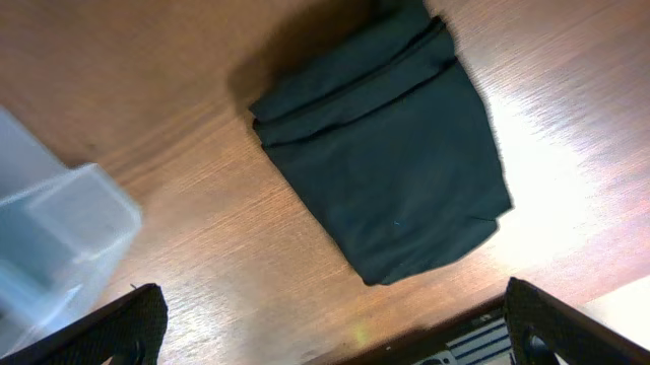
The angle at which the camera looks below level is 66 deg.
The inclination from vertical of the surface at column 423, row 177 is 85 deg.
